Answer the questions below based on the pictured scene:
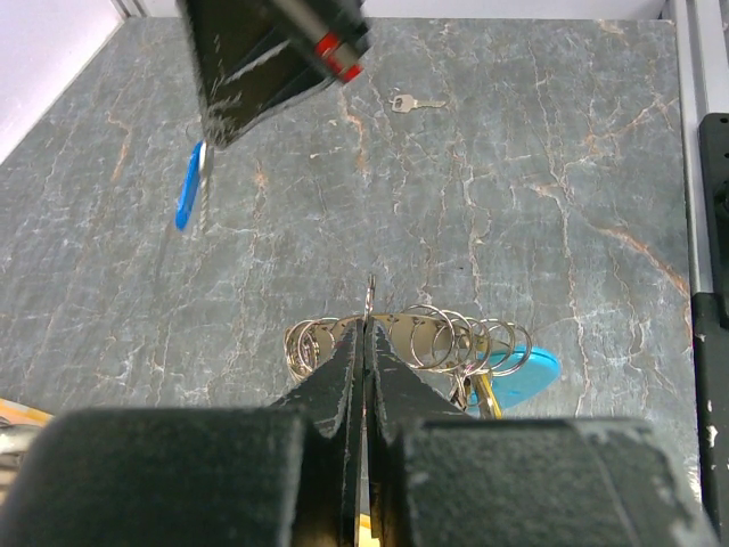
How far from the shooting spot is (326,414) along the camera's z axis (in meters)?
0.076

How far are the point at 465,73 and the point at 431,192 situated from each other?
0.530 ft

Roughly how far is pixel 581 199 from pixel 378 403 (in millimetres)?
341

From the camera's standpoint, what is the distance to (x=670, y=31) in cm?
44.7

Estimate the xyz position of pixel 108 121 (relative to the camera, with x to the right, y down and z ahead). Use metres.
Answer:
(-0.309, -0.181, 0.521)

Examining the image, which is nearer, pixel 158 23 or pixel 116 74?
pixel 116 74

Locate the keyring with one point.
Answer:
(409, 336)

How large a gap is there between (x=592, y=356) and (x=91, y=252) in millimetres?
439

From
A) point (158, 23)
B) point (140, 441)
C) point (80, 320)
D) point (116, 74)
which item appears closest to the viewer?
point (140, 441)

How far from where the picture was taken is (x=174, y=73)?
0.549 metres

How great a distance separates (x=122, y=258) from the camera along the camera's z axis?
411 mm

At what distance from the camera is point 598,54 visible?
1.466ft

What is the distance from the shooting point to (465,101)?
0.442m

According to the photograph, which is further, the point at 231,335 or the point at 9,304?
the point at 9,304

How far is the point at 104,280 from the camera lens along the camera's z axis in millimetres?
401

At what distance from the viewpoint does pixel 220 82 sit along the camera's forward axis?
197 millimetres

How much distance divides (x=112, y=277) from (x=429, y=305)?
11.31 inches

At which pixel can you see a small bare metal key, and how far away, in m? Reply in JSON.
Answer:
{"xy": [404, 103], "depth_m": 0.454}

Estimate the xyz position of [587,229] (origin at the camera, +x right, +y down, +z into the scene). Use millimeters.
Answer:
(170, -36, 349)
